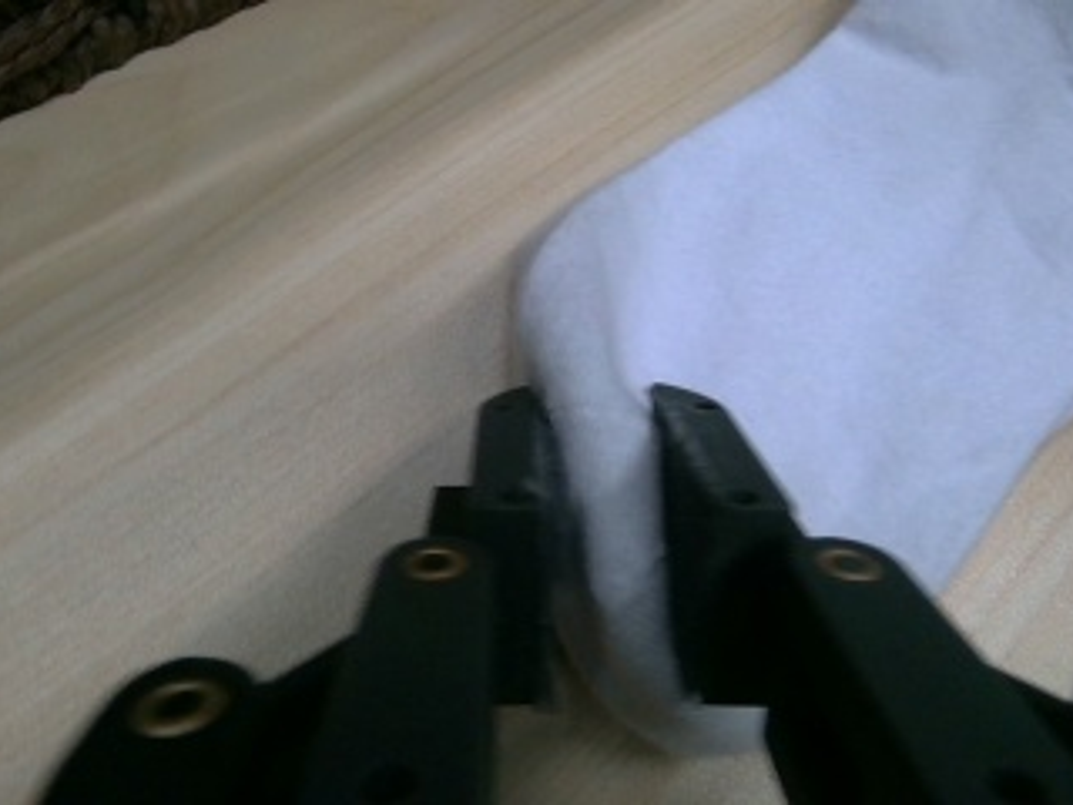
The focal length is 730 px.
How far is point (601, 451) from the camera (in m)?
0.089
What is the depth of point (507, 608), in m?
0.074
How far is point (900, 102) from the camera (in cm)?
15.1
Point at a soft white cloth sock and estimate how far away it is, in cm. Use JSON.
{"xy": [910, 253], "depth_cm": 12.7}
